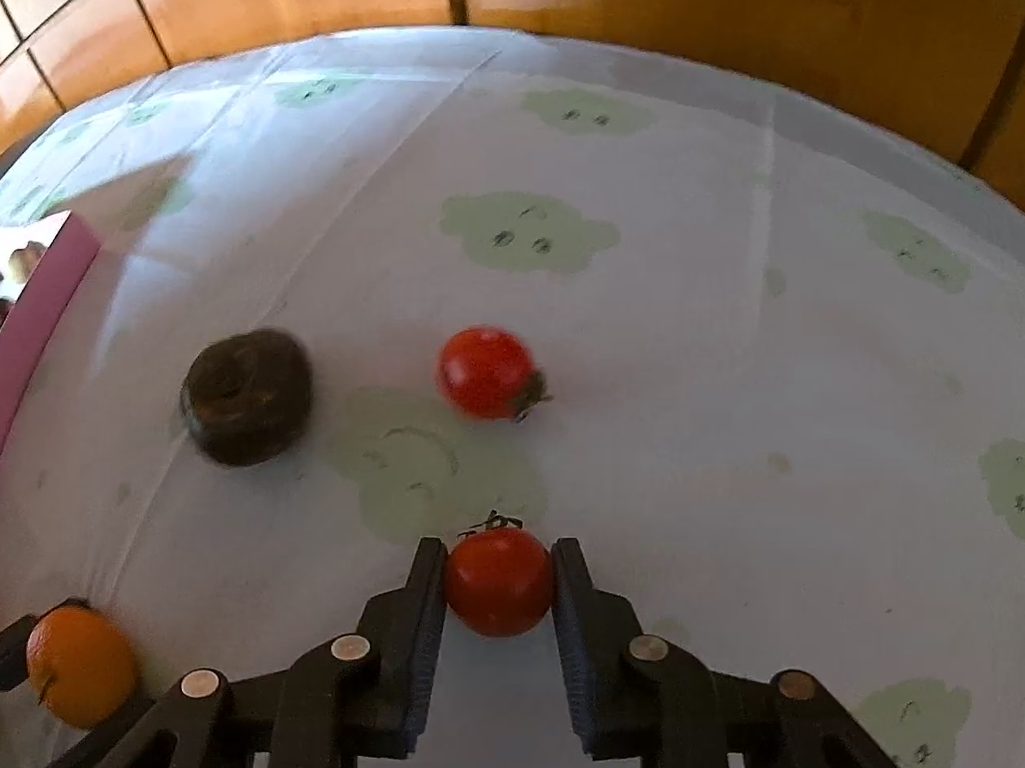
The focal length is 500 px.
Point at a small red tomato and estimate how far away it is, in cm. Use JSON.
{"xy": [488, 375], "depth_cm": 13.1}
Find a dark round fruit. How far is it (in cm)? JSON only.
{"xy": [248, 389], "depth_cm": 13.1}
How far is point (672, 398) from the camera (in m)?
0.145
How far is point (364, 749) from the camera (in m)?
0.062
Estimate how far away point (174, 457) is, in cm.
14.7
